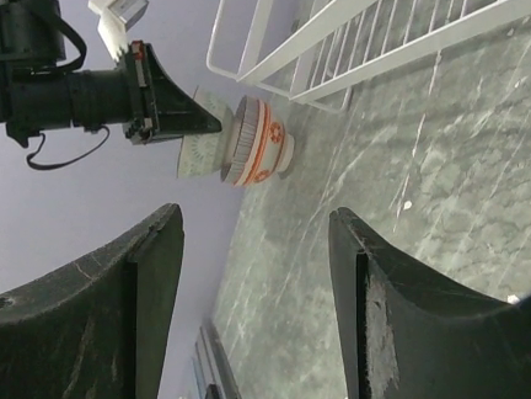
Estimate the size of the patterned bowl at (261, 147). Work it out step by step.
True span ≈ 9.3 cm
Edge pixels: (251, 183), (270, 108)
Apparent span = √((270 - 251)² + (183 - 108)²) = 77 px
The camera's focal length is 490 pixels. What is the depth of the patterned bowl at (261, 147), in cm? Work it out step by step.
Distance = focal length · true span / apparent span = 490 · 9.3 / 77 = 59.2 cm
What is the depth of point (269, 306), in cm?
53.3
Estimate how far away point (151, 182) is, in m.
0.811
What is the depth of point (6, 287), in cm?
75.7
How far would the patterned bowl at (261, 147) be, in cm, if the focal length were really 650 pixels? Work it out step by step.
Distance = focal length · true span / apparent span = 650 · 9.3 / 77 = 78.5 cm
